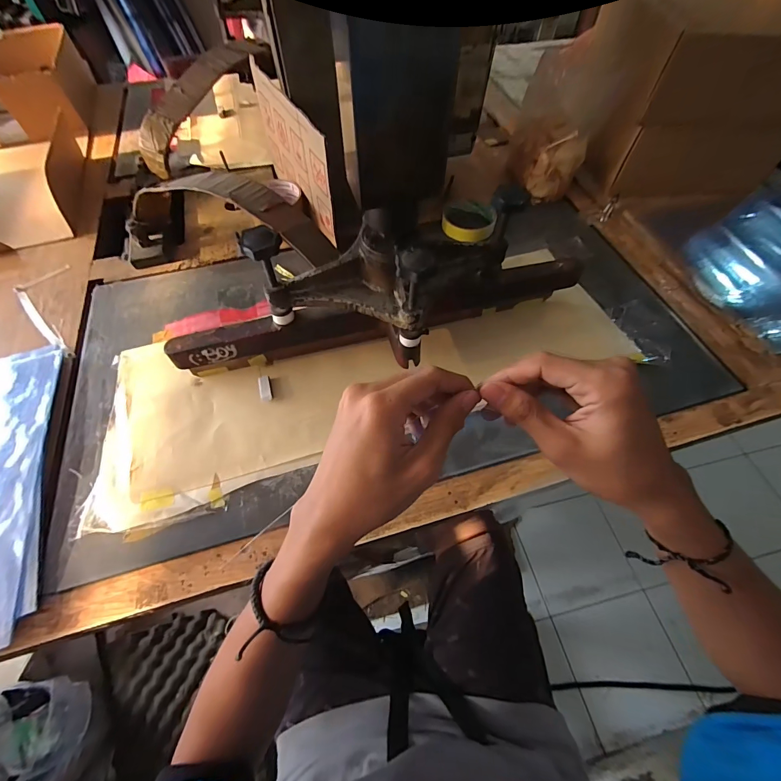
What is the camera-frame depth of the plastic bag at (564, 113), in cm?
57.0
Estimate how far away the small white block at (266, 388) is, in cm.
41.5
